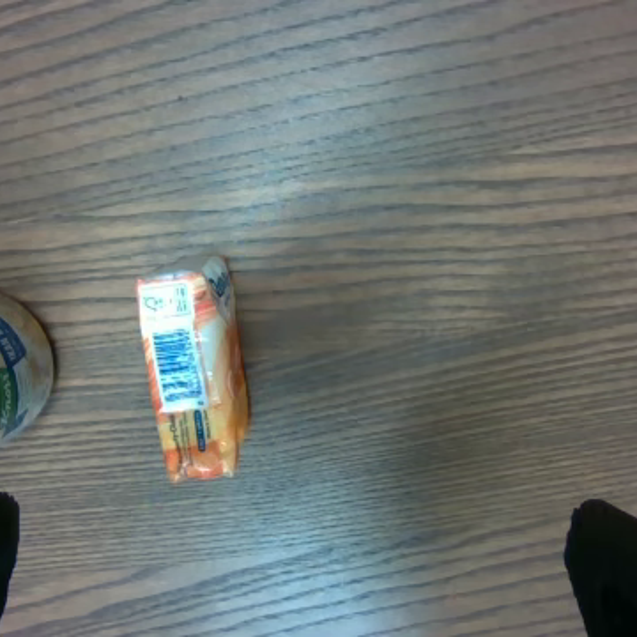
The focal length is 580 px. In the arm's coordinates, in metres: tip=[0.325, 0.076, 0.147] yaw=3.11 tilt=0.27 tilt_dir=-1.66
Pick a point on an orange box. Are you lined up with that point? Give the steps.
Orange box: at (188, 324)
Spot straight below the gripper: (292, 340)
Error right in the image ≈ -0.035 m
Error up in the image ≈ 0.017 m
Image right, in the arm's axes = (cos(yaw), sin(yaw)) = (cos(3.11), sin(3.11)) = (-1.000, 0.032)
Image up, in the arm's axes = (-sin(yaw), cos(yaw)) = (-0.032, -1.000)
Move = error right · image right + error up · image up = -0.035 · (-1.000, 0.032) + 0.017 · (-0.032, -1.000) = (0.034, -0.018) m
New position = tip + move = (0.325, 0.076) + (0.034, -0.018) = (0.359, 0.058) m
Length of the move = √(0.034² + (-0.018)²) = 0.038 m
Lined up (within 0.02 m)? 0.038 ≥ 0.02, so no
